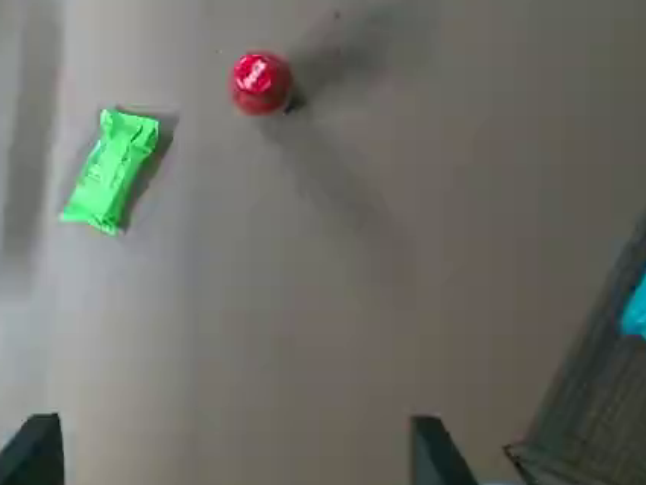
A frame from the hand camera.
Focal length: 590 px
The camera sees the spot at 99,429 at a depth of 62.3 cm.
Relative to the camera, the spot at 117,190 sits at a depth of 54.5 cm.
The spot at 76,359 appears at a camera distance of 60.9 cm.
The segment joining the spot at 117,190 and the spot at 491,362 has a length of 41.3 cm.
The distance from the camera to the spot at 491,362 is 62.4 cm.
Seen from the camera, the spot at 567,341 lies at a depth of 62.3 cm.
